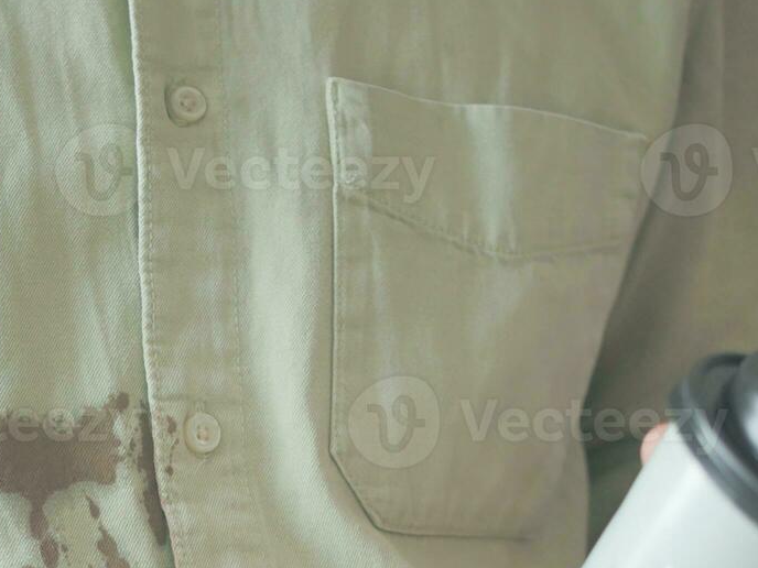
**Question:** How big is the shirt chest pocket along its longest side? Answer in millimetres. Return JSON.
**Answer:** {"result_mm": 139}

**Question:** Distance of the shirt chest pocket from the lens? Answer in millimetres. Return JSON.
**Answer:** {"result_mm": 541}

